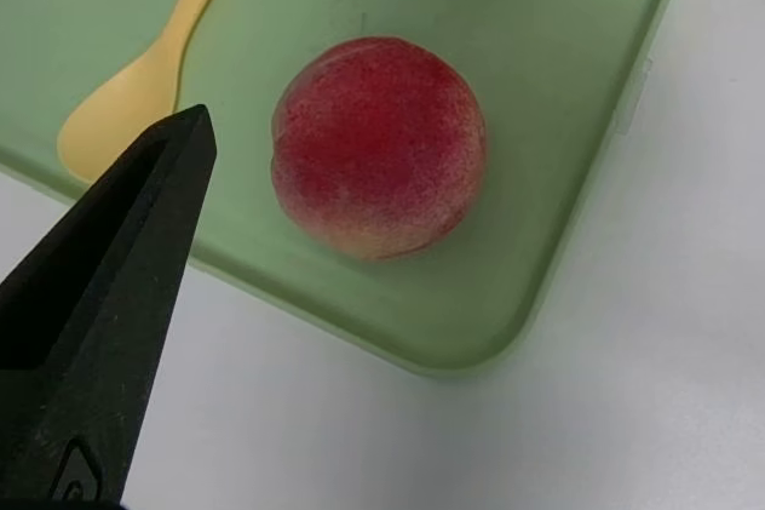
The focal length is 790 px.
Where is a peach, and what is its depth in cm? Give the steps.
Position in the image: (380, 124)
Opposite edges: (378, 38), (378, 258)
Apparent size = 258 - 38 = 220 px
True size ≈ 7.1 cm
Distance from the camera = focal length · true size / apparent size = 790 · 7.1 / 220 = 25.5 cm
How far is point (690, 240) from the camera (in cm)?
28.4
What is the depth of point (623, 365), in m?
0.279
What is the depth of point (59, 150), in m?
0.319
